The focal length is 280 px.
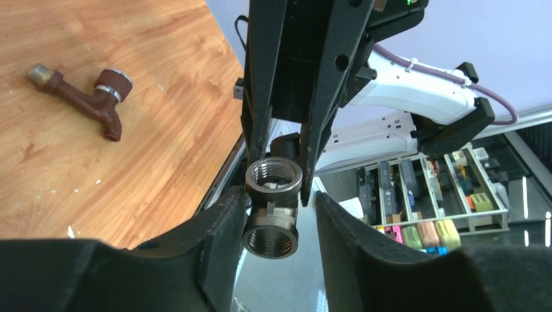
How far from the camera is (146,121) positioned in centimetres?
41.3

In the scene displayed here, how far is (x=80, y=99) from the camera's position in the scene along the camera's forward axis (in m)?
0.314

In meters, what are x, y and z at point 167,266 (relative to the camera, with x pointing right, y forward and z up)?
(-0.021, 0.052, -0.020)

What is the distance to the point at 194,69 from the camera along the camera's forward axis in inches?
21.45

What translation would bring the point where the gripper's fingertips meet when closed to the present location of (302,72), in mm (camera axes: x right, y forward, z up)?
(15, 38, 76)

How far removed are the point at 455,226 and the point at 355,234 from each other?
16.272 feet

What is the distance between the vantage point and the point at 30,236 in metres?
0.262

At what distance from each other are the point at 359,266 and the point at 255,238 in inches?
2.68

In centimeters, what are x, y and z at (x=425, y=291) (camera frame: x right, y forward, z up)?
(2.3, 4.5, -2.1)

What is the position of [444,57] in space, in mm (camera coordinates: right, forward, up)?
(396, 673, 245)

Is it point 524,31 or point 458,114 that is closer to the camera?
point 458,114

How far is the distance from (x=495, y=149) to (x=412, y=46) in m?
5.239

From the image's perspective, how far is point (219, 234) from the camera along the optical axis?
9.4 centimetres

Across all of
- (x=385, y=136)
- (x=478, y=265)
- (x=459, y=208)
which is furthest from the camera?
(x=459, y=208)

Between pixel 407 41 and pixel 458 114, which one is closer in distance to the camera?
pixel 458 114

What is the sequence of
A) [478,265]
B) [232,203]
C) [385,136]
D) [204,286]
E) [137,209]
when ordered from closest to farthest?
1. [478,265]
2. [204,286]
3. [232,203]
4. [137,209]
5. [385,136]

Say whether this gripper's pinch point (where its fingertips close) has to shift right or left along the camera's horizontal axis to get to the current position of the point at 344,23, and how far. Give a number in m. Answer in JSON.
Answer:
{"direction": "right", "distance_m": 0.035}

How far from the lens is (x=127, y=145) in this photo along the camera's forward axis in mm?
377

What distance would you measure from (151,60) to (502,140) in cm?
590.7

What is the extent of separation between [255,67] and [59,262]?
0.138 metres

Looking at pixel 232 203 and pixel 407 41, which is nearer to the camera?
pixel 232 203

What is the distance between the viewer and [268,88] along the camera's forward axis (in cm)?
15.5

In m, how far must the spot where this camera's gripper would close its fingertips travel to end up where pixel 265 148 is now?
0.027

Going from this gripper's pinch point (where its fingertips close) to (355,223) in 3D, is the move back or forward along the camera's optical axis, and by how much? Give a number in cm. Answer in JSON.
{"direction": "back", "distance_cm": 5.4}

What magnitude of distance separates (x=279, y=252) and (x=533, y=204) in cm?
537.5

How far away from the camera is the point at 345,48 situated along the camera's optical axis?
15.4 cm

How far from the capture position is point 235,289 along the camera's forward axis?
0.489m
